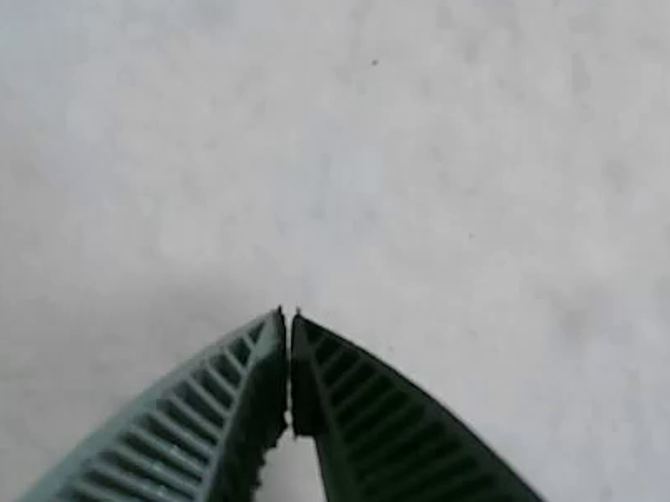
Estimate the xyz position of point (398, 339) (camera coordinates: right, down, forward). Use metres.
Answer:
(0.012, 0.017, 0.143)

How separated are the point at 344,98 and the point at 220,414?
2.75 inches

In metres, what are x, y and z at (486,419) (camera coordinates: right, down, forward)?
(0.027, 0.030, 0.140)

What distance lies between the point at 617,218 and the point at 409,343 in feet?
0.147

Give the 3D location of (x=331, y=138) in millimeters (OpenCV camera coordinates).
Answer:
(-1, -22, 146)

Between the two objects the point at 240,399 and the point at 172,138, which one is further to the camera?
the point at 172,138

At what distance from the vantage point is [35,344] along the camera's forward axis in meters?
0.152

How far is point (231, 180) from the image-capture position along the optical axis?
5.87 inches

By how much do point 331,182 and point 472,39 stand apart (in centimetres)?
3.9

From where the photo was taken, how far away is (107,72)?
0.154m

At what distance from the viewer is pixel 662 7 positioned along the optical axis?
0.461 feet

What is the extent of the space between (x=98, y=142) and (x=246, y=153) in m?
0.031

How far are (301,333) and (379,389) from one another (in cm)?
1.8

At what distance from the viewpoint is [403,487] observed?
96 millimetres

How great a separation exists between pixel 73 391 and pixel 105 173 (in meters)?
0.044

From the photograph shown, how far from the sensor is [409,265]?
14.3 centimetres

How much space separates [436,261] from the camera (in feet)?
0.467

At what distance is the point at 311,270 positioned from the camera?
0.478ft

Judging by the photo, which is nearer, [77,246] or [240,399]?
[240,399]

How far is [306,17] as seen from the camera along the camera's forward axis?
0.487 feet
